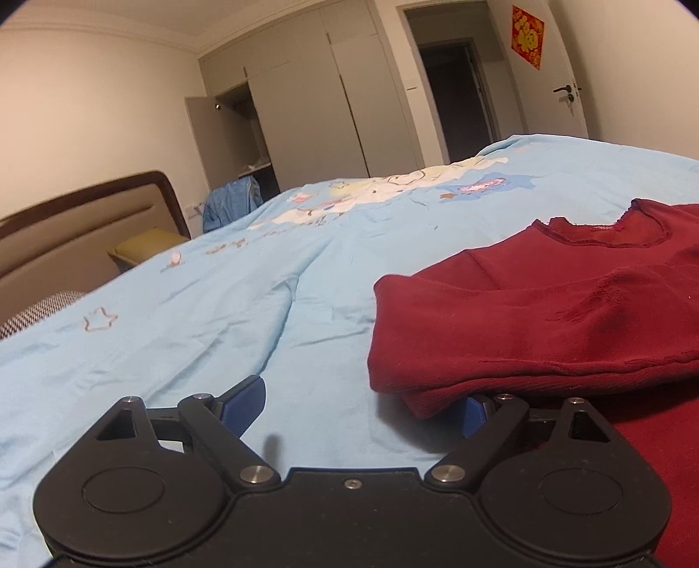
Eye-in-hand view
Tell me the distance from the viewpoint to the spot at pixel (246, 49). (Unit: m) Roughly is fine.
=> 2.3
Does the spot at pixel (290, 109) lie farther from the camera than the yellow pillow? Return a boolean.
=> true
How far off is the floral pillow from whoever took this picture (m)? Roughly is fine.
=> not found
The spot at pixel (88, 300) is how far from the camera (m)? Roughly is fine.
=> 0.6
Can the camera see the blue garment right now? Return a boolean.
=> true
